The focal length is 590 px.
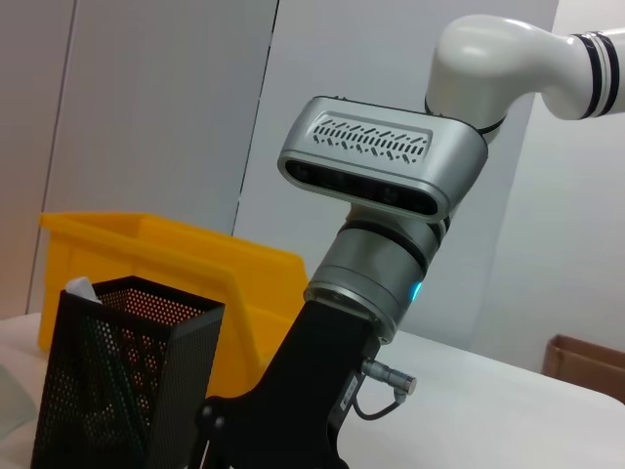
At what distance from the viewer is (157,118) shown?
2.350ft

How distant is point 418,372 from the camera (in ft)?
2.223

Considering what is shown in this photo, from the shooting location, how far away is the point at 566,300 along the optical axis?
2499mm

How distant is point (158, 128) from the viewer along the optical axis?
72.3 centimetres

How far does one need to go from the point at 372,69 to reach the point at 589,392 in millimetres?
525

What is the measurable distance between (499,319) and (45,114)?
7.667 ft

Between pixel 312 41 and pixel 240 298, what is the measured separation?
58.7 centimetres

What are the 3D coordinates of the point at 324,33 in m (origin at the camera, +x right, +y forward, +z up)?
(0.029, 0.902, 0.307)

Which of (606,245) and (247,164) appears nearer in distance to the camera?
(247,164)

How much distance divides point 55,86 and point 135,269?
218 millimetres

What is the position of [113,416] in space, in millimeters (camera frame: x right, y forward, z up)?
(-106, 330, -99)

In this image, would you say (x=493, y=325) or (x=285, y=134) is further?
(x=493, y=325)

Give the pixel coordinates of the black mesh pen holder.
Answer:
[117, 382]

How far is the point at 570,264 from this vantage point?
2485mm

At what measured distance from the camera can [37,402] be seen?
1.415 feet

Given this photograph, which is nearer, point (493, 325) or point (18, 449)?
point (18, 449)

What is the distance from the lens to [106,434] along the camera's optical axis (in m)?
0.332

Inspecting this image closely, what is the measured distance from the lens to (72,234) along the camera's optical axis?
481 mm
